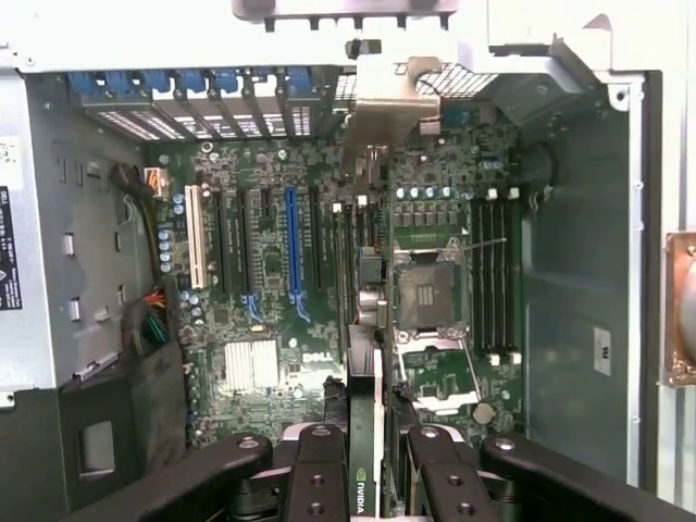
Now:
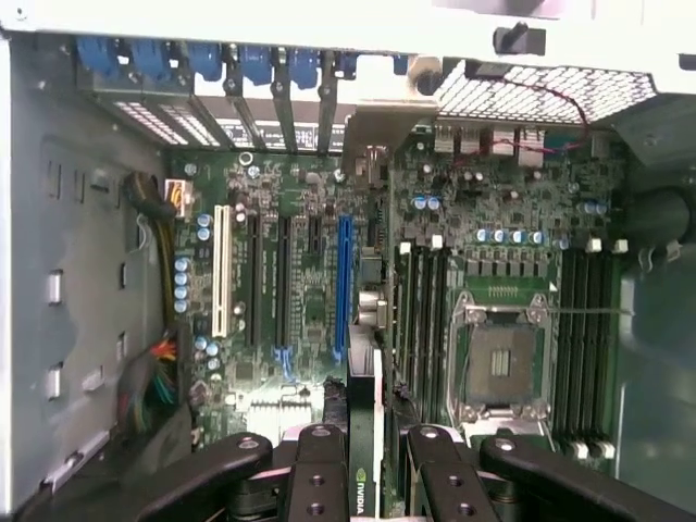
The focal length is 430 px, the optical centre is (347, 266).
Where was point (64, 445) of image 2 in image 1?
[86, 354]
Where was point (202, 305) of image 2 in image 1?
[183, 266]
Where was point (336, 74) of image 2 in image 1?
[253, 80]
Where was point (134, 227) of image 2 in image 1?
[122, 205]
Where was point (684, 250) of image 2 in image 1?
[555, 191]
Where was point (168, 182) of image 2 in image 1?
[146, 170]
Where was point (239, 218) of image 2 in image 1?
[205, 194]
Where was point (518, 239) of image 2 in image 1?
[430, 194]
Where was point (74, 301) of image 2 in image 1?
[83, 256]
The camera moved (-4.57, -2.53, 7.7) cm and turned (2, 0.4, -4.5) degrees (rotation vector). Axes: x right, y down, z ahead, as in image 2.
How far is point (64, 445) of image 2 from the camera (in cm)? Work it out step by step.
Same point in image 1: (86, 354)
Lens distortion: small
Corrected for the turn = (86, 354) rotated by (-2, -0.4, 4.5) degrees = (73, 349)
Parallax in y = 349 - 445 = -96 px
Pixels from centre = 349 - 266 = 83 px
Depth = (focal length * move down - pixels from centre * move ahead) / parallax = (430 * (-2.53) - 83 * 7.7) / (-96) = (-1087.9 - 639.1) / (-96) = -1727 / (-96) = 18.0 cm
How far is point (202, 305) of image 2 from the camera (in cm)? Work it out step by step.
Same point in image 1: (183, 266)
Lens distortion: small
Corrected for the turn = (183, 266) rotated by (-2, -0.4, 4.5) degrees = (179, 268)
Parallax in y = 268 - 305 = -37 px
Pixels from centre = 268 - 266 = 2 px
Depth = (focal length * move down - pixels from centre * move ahead) / parallax = (430 * (-2.53) - 2 * 7.7) / (-37) = (-1087.9 - 15.4) / (-37) = -1103.3 / (-37) = 29.8 cm
